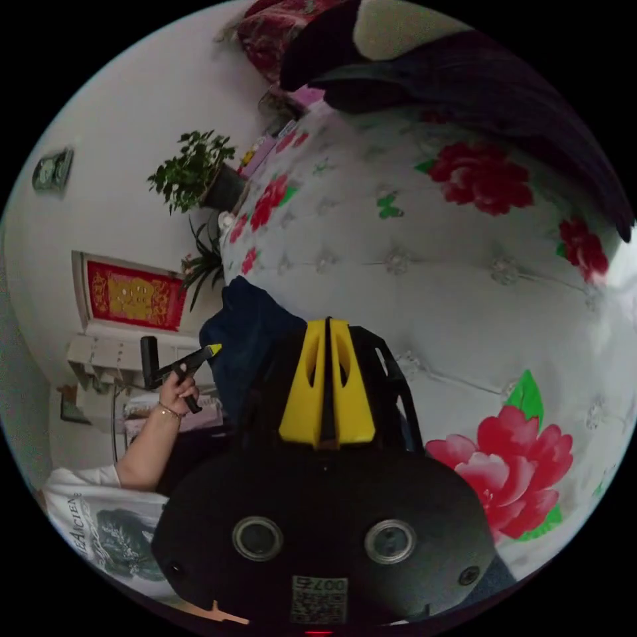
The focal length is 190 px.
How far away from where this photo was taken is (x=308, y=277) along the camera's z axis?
0.985ft

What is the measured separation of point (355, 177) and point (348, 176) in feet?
0.07

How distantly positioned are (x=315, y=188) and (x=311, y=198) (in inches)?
0.99

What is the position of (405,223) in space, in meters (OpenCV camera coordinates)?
(0.104, -0.126, 0.198)

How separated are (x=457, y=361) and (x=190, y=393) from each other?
1.350 ft

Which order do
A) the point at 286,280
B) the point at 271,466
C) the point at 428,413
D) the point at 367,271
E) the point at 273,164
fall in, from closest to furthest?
the point at 271,466 < the point at 428,413 < the point at 367,271 < the point at 286,280 < the point at 273,164

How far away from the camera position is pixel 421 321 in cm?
17.4

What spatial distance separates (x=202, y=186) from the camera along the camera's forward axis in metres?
0.56

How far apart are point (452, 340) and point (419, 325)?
0.04 meters

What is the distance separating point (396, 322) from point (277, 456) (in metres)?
0.18

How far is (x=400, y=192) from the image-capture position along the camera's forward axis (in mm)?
206

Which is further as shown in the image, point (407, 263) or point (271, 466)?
point (407, 263)

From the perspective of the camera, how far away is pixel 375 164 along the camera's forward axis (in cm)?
24.1

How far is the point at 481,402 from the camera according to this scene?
0.402 feet

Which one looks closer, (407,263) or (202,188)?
(407,263)

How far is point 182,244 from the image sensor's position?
102.3 centimetres

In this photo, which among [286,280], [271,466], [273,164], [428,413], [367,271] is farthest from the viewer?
[273,164]

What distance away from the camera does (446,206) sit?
0.16m

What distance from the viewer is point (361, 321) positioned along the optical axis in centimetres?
22.2

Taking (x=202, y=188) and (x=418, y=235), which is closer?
(x=418, y=235)

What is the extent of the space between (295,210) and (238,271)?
0.26 meters

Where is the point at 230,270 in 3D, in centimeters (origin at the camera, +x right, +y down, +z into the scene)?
(-29.8, -18.4, 56.5)

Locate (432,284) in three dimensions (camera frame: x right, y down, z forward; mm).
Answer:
(114, -43, 171)
